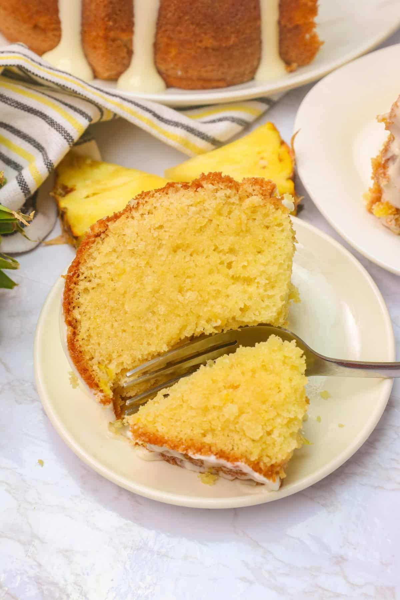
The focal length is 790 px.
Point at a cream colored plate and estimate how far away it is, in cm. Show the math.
Location: (316, 320)
Opposite edges: (70, 446), (391, 335)
Size in pixels = √((391 − 70)² + (446 − 335)²) = 340 px
True size ≈ 15.8 cm
Depth = focal length × true size ÷ size in pixels = 790 × 15.8 ÷ 340 = 36.7 cm
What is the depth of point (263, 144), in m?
0.458
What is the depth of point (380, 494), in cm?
36.4
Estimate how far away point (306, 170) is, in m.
0.438
